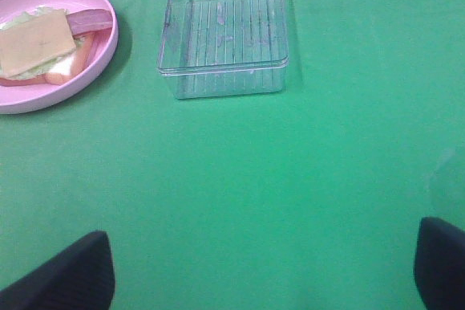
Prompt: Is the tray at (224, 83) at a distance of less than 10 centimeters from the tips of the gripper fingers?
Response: no

